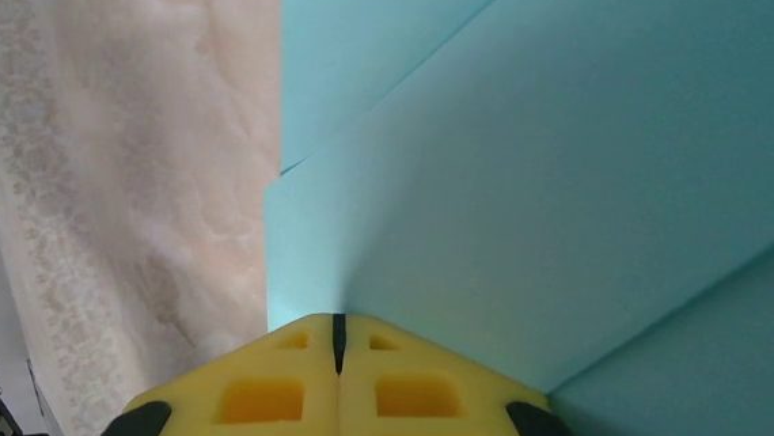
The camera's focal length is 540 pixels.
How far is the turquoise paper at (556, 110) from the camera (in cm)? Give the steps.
Actual size ≈ 3.8 cm
Opposite edges: (477, 16), (705, 287)
Size in pixels = sqrt((705 - 477)^2 + (287 - 16)^2) = 354 px
Depth = focal length * actual size / size in pixels = 540 * 3.8 / 354 = 5.8 cm
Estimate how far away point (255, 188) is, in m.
0.110
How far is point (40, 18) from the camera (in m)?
0.214
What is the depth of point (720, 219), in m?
0.050
